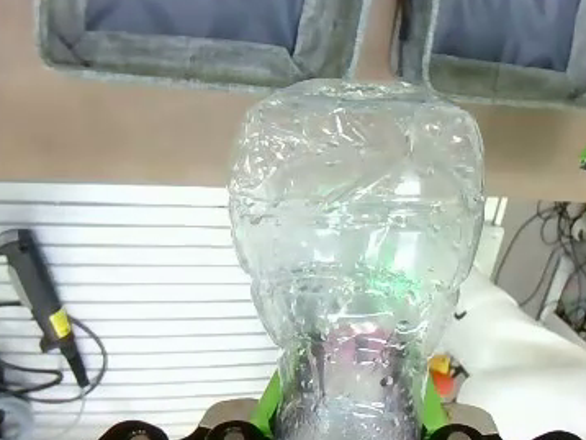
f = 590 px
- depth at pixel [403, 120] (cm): 12.7
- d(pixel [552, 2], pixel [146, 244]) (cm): 55.9
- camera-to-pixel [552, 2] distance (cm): 60.5
